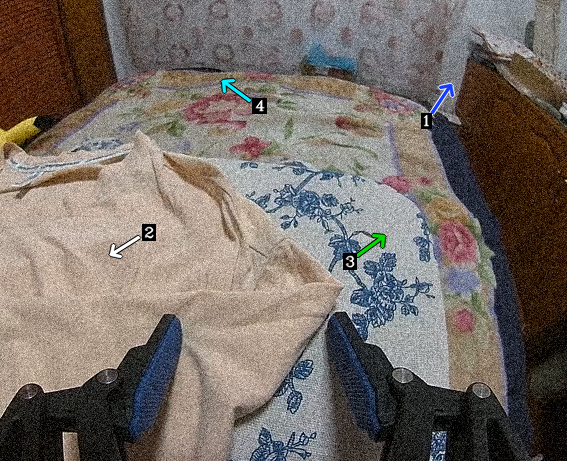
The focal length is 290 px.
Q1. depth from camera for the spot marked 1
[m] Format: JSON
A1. {"estimate_m": 1.471}

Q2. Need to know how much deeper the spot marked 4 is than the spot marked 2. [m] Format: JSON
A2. {"estimate_m": 0.912}

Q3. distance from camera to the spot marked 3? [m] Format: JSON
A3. {"estimate_m": 0.159}

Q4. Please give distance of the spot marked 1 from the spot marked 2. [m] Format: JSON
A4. {"estimate_m": 2.036}

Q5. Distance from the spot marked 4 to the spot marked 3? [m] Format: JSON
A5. {"estimate_m": 1.117}

